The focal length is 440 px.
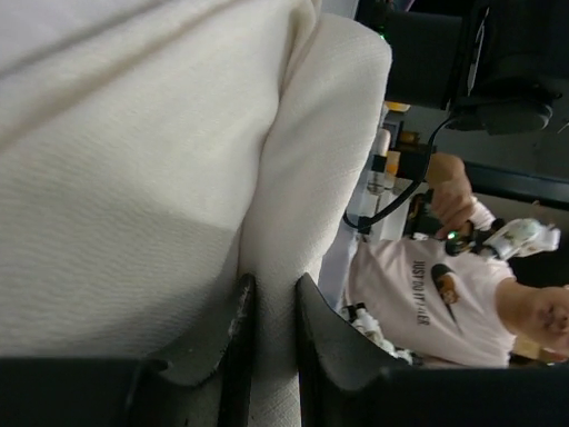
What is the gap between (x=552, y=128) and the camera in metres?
0.291

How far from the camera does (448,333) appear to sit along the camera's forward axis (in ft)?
3.604

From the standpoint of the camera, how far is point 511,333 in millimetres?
1112

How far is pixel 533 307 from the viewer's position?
109.5cm

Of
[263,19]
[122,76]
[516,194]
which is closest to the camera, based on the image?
[122,76]

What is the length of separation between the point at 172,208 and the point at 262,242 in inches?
2.19

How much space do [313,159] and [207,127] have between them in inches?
2.12

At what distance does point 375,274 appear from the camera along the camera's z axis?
1.136m

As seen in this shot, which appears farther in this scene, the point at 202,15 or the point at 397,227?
the point at 397,227

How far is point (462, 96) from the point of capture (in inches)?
11.25

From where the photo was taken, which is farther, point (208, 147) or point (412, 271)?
point (412, 271)

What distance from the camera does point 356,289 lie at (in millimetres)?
1134

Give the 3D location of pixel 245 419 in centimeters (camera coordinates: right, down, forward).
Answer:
(-1.1, 5.8, 12.0)

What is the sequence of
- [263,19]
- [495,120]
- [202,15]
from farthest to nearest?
[495,120] → [263,19] → [202,15]

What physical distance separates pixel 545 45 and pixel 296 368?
23.7 centimetres

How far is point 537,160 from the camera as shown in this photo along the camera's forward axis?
8.327ft

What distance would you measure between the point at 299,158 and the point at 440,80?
189 millimetres

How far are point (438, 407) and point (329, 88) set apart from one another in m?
0.136

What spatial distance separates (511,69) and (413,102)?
70 mm

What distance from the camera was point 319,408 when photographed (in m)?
0.081

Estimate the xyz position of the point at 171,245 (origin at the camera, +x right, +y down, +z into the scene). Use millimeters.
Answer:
(-26, 7, 98)

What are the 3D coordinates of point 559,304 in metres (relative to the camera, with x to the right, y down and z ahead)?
(0.681, 0.224, 1.077)

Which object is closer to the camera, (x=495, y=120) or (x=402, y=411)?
(x=402, y=411)
